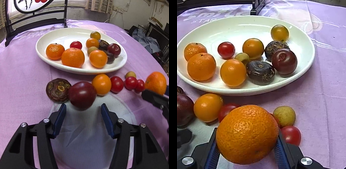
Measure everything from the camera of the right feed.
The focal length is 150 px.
farther of the red tomato at (291,135) and the white oval plate at (307,48): white oval plate
camera range to the dark red plum at (179,108) (millimeters): 164
camera depth of the yellowish longan at (284,116) (millimeters): 170
the spot at (247,49) rearward offset from the spot at (288,147) (millimeters): 158
the spot at (264,30) depth (from camera) (millimeters): 338
viewer distance to the spot at (255,61) (millimeters): 226
camera depth of the spot at (202,120) (millimeters): 174
depth at the spot at (195,158) (millimeters): 76
